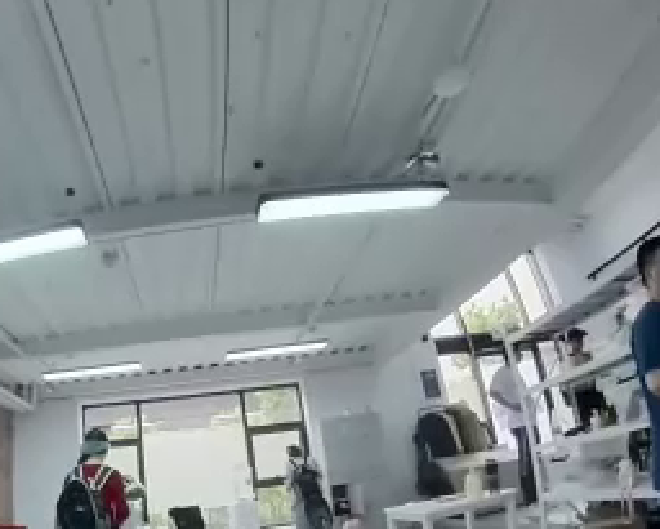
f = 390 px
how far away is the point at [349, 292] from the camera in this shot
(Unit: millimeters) 4515mm from the camera.
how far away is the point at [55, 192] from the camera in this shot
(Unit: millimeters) 2012mm from the camera.
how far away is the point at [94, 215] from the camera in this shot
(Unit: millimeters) 2220mm from the camera.
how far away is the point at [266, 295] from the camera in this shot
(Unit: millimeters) 4060mm from the camera.
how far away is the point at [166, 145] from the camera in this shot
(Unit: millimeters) 2105mm from the camera.
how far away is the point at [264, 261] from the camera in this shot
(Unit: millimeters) 3508mm from the camera.
